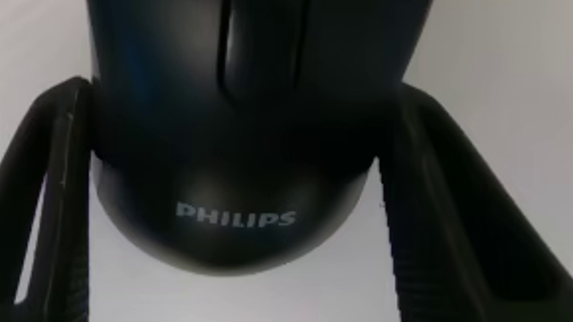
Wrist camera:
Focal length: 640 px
Q: Determine whether pixel (224, 24) is positioned farther from the camera than pixel (99, 224). Return JSON.
A: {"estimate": false}
Q: Which one's further back, pixel (487, 80) or pixel (344, 115)? Return JSON.
A: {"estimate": "pixel (487, 80)"}
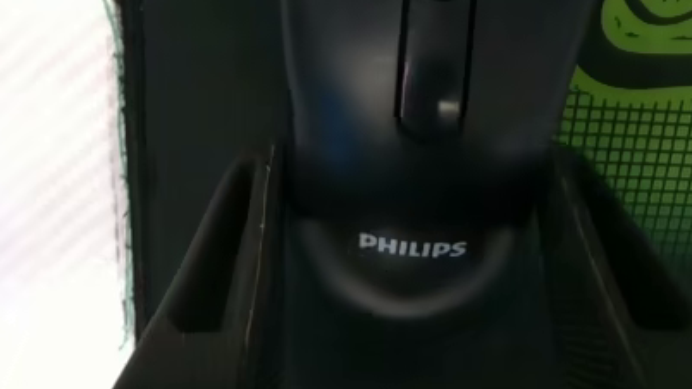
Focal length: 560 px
Q: Which one's further back, pixel (474, 284) or pixel (396, 30)? Return JSON.
A: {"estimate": "pixel (474, 284)"}
